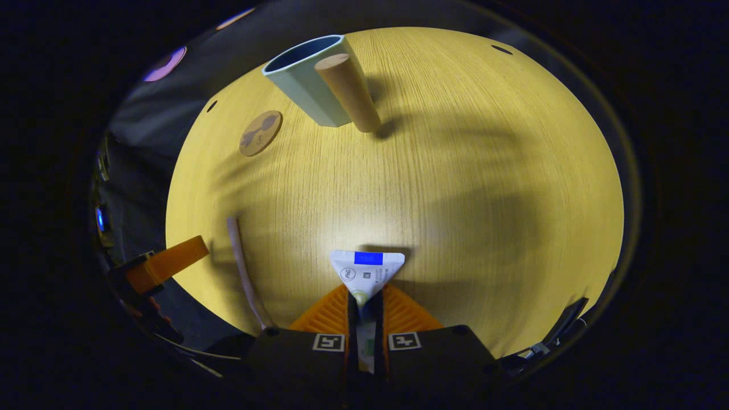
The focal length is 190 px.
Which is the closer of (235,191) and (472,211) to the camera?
(472,211)

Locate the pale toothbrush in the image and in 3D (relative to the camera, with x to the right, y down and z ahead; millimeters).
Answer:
[244,272], at (-134, 78, 159)

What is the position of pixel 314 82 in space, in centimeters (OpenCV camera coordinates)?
(-3.5, -9.9, 9.4)

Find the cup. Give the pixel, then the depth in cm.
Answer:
[307,80], 9.0 cm

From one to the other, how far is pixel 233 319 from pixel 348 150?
0.308 metres

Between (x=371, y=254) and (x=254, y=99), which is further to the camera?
(x=254, y=99)

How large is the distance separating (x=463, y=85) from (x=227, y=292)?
0.413 meters

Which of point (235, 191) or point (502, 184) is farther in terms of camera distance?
point (235, 191)

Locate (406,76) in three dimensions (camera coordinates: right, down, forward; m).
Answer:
(0.045, -0.169, 0.148)

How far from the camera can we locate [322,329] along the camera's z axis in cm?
7.4

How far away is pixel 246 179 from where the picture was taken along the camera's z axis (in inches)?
7.14

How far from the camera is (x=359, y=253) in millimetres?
117

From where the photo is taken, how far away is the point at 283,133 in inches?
6.92

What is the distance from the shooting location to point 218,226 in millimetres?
190

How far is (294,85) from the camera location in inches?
3.65

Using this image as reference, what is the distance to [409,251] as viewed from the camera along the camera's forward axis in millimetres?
126

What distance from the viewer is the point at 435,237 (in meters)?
0.122

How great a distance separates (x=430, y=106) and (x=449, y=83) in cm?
5.2

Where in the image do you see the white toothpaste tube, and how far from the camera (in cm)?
(367,270), 11.5 cm

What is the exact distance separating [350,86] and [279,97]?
7.86 inches
